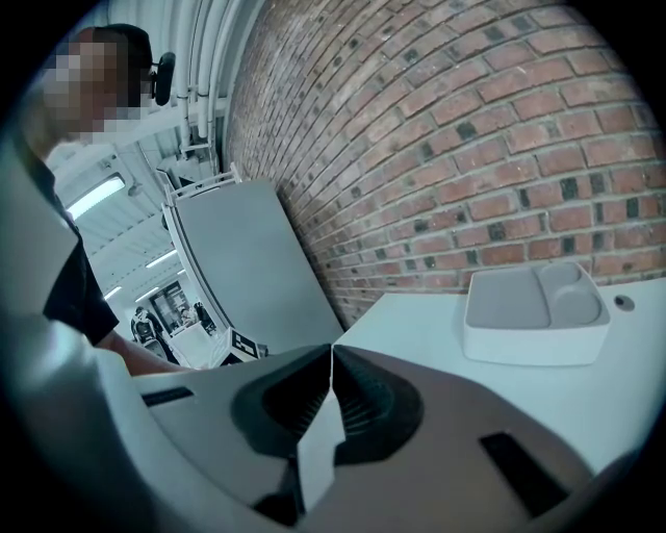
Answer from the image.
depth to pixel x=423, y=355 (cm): 29
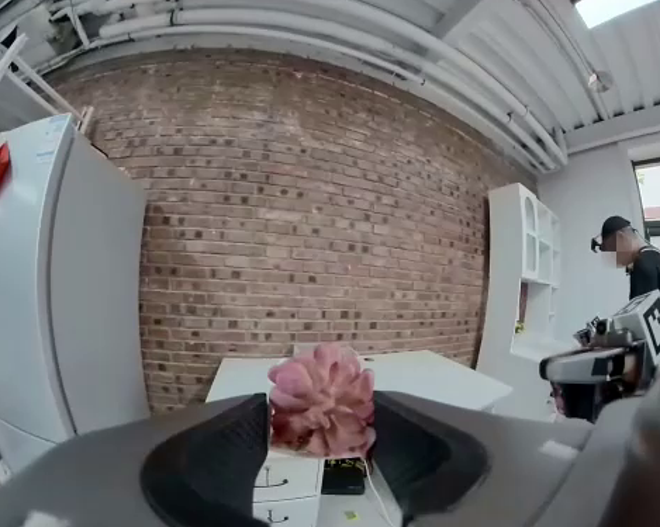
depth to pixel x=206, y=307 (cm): 87
